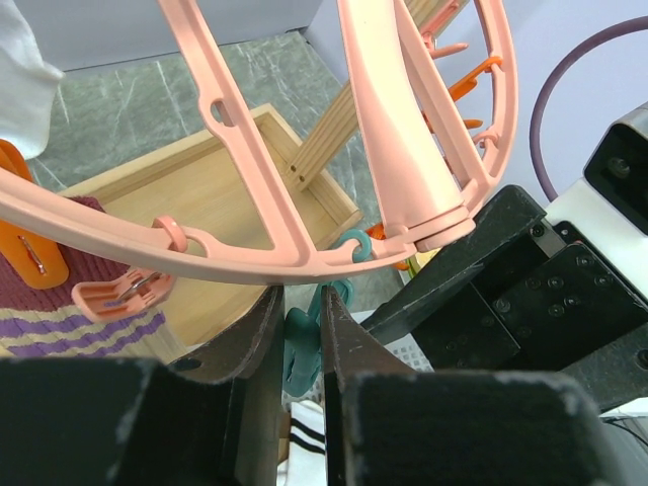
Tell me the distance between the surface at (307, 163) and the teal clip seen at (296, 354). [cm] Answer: 48.8cm
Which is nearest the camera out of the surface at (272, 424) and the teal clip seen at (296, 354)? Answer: The surface at (272, 424)
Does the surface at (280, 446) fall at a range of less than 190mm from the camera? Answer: No
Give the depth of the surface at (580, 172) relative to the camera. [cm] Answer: 64.8cm
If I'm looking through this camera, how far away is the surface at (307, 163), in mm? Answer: 600mm
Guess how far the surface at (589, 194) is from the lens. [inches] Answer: 6.8in
